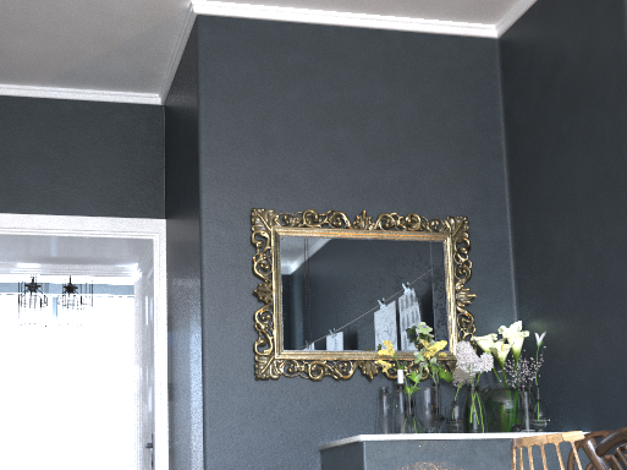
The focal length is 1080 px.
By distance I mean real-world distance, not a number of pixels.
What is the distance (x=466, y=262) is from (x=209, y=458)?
4.99 ft

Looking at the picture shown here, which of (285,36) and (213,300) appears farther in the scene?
(285,36)

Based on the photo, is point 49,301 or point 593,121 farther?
point 49,301

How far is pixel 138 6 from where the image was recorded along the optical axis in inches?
200

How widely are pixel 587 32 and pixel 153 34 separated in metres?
2.06

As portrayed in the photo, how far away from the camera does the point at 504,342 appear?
16.6 feet

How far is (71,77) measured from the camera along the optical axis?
19.1 feet

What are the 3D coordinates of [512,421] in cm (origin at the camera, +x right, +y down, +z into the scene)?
(85, 80, 464)

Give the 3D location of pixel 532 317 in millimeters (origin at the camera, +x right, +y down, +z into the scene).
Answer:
(997, 378, 4965)

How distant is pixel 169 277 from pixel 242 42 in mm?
1354

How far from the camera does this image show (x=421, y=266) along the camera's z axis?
5017 millimetres

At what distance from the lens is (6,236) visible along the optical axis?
5.96 m

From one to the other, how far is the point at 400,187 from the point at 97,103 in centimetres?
190

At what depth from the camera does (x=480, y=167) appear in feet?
17.2

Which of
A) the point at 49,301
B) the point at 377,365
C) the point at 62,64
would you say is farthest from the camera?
the point at 49,301

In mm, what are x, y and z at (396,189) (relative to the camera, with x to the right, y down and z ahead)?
(387, -211, 5106)

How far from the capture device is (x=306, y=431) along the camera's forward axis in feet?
15.4

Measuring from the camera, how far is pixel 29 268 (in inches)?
260

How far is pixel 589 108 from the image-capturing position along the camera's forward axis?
4562 millimetres

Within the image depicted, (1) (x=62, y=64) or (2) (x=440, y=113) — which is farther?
(1) (x=62, y=64)

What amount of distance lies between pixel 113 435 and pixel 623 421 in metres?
6.68

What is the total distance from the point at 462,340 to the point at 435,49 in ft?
5.05

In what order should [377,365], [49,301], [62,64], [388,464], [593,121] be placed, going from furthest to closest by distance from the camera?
[49,301] > [62,64] > [377,365] > [593,121] > [388,464]
